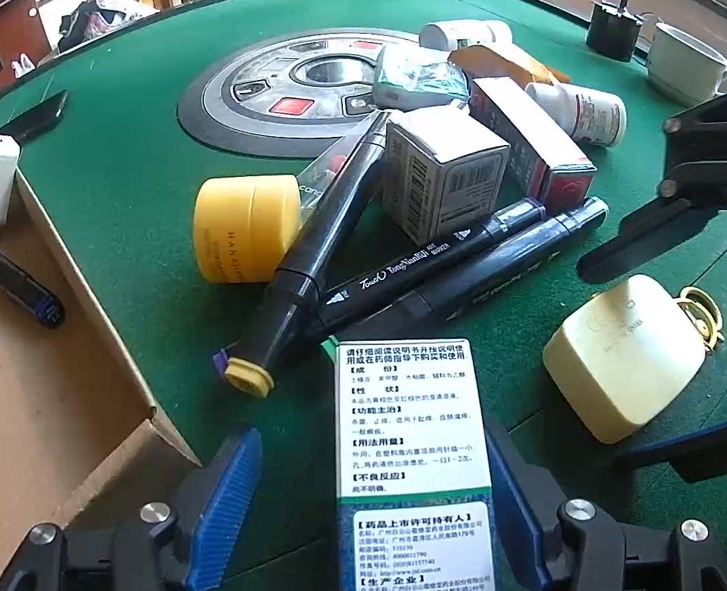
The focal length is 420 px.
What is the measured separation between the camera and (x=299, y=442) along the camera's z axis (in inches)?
4.99

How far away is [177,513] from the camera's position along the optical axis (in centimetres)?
7.1

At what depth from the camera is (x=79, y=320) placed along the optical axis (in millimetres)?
150

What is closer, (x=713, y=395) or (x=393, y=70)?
(x=713, y=395)

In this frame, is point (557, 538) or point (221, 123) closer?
point (557, 538)

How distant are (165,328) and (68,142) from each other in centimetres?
23.2

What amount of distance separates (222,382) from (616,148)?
0.269 m

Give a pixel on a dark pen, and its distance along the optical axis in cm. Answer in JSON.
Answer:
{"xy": [10, 278], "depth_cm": 14.6}

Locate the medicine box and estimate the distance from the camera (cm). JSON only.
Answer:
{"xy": [415, 491], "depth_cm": 8.4}

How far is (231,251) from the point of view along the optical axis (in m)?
0.137

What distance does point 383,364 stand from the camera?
0.336 ft

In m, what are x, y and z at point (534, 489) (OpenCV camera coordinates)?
(0.037, 0.041, 0.077)

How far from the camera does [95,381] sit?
0.441 ft

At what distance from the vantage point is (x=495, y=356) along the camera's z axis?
143 millimetres

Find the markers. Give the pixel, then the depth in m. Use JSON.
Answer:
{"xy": [439, 268], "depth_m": 0.150}

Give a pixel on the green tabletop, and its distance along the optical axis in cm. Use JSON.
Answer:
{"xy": [134, 179], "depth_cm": 21.3}

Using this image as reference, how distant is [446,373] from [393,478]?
29 mm

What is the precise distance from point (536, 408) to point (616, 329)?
0.039 meters

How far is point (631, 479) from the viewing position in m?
0.113

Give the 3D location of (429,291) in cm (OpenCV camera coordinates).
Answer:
(2.3, -0.1, 14.4)

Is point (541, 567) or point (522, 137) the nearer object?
point (541, 567)
